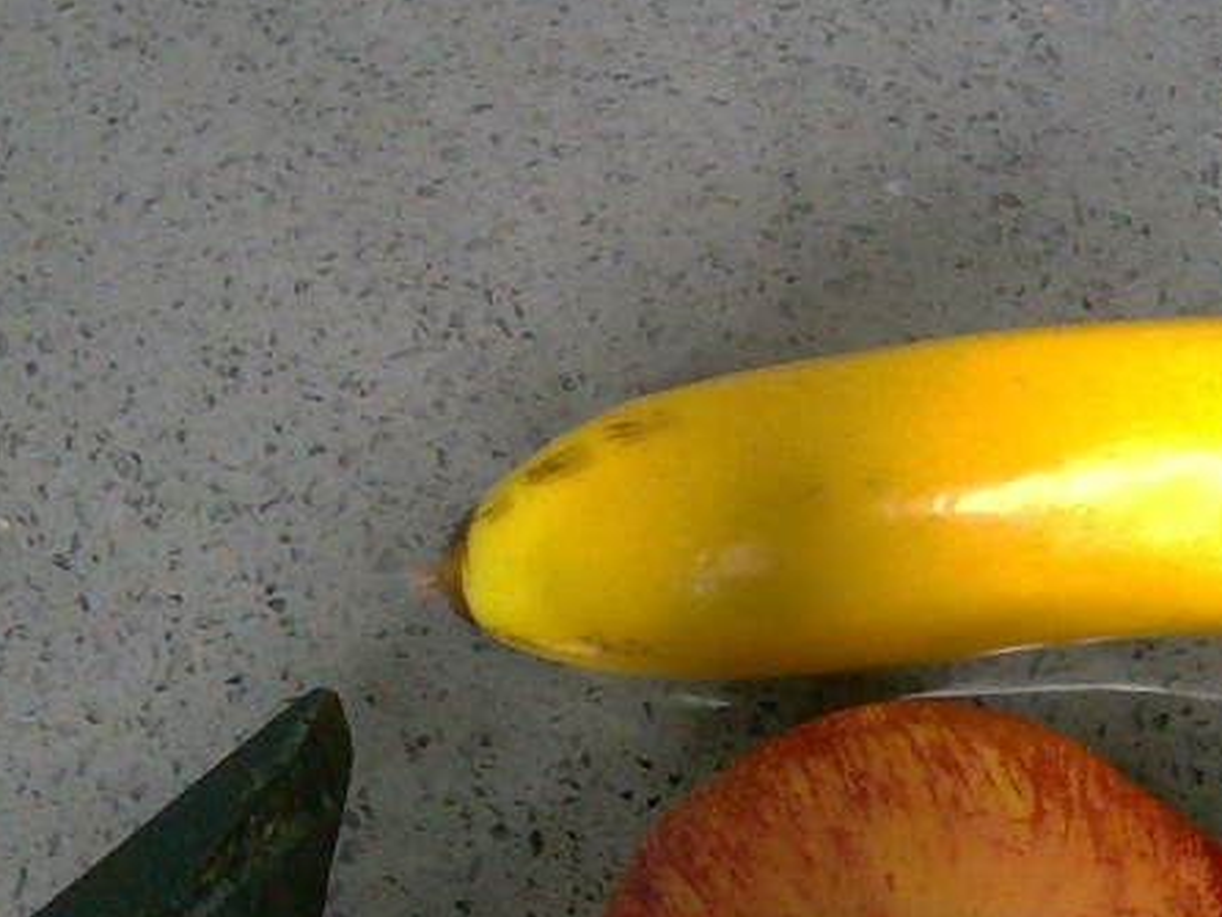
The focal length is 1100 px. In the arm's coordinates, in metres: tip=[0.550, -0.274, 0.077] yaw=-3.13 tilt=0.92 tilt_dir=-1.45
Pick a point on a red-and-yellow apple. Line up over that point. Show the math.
Red-and-yellow apple: pixel (920, 912)
Spot straight below the gripper: (786, 707)
Gap right in the picture ~ 0.010 m
Gap up in the picture ~ -0.018 m
Picture right, in the arm's axes = (cos(yaw), sin(yaw)) = (cos(-3.13), sin(-3.13)) = (-1.000, -0.012)
Picture up, in the arm's axes = (-sin(yaw), cos(yaw)) = (0.012, -1.000)
Move = gap right * picture right + gap up * picture up = 0.010 * (-1.000, -0.012) + (-0.018) * (0.012, -1.000) = (-0.010, 0.018) m
Goal = tip + move = (0.550, -0.274) + (-0.010, 0.018) = (0.540, -0.256) m
Distance to move = sqrt((-0.010)**2 + 0.018**2) = 0.021 m
Lined up before moving (within 0.02 m)? 0.021 >= 0.02, so no
